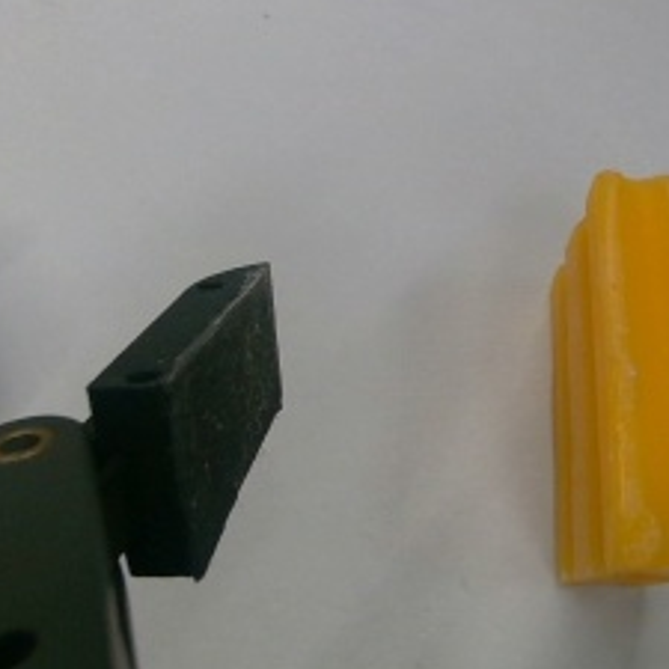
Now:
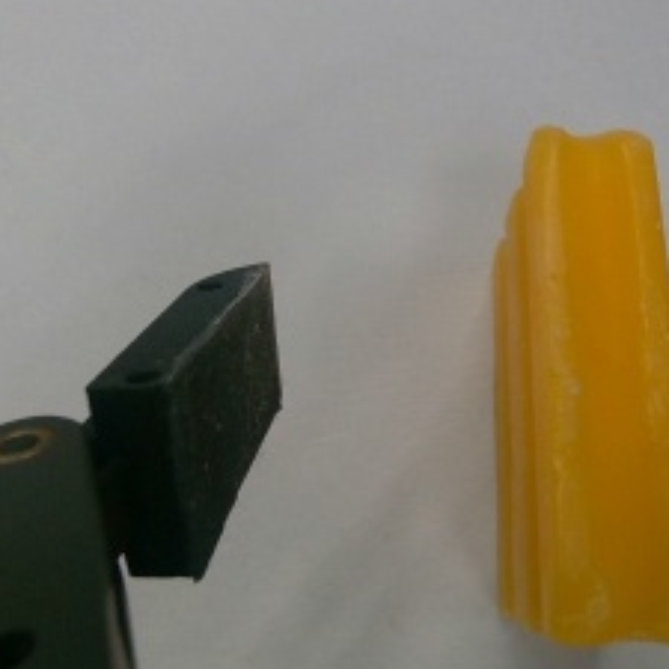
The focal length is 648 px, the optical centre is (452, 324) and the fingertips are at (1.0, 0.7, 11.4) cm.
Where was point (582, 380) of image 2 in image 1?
[638, 365]
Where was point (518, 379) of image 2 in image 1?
[579, 373]
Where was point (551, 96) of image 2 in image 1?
[604, 151]
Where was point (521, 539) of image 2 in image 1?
[583, 502]
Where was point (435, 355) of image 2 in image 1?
[499, 362]
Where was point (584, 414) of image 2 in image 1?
[640, 391]
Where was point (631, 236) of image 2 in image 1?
out of view
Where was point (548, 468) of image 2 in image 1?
[611, 432]
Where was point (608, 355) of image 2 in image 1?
[658, 347]
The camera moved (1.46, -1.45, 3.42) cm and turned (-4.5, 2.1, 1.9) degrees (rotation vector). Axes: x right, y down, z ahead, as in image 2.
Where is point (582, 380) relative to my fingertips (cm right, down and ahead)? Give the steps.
In image 1: (638, 365)
Lens distortion: small
Without the rotation = (638, 365) rotated by (4.5, -2.1, -1.9) degrees = (613, 308)
Parallax in y = 308 - 380 = -72 px
Pixels from centre = 308 - 324 = -16 px
Depth = (focal length · move down - pixels from centre · move ahead) / parallax = (648 · (-1.45) - (-16) · 3.42) / (-72) = (-939.6 - (-54.72)) / (-72) = -884.88 / (-72) = 12.3 cm
Right of the camera = (x - centre x) · depth / focal length = (582 - 452) · 12.3 / 648 = 2.5 cm
Down from the camera = (y - centre y) · depth / focal length = (380 - 324) · 12.3 / 648 = 1.1 cm
From the fingertips = (right, down, depth) - fingertips = (2.5, 1.1, 12.3) - (1.0, 0.7, 11.4) = (1.5, 0.4, 0.9) cm
Would closing now pinch that exact spot? maybe
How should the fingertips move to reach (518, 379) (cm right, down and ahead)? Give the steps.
In image 1: (579, 373)
Lens distortion: small
Without the rotation = (579, 373) rotated by (4.5, -2.1, -1.9) degrees = (555, 318)
Parallax in y = 318 - 379 = -61 px
Pixels from centre = 318 - 324 = -6 px
Depth = (focal length · move down - pixels from centre · move ahead) / parallax = (648 · (-1.45) - (-6) · 3.42) / (-61) = (-939.6 - (-20.52)) / (-61) = -919.08 / (-61) = 15.1 cm
Right of the camera = (x - centre x) · depth / focal length = (518 - 452) · 15.1 / 648 = 1.5 cm
Down from the camera = (y - centre y) · depth / focal length = (379 - 324) · 15.1 / 648 = 1.3 cm
From the fingertips = (right, down, depth) - fingertips = (1.5, 1.3, 15.1) - (1.0, 0.7, 11.4) = (0.5, 0.6, 3.7) cm
Would closing now pinch that exact spot? no
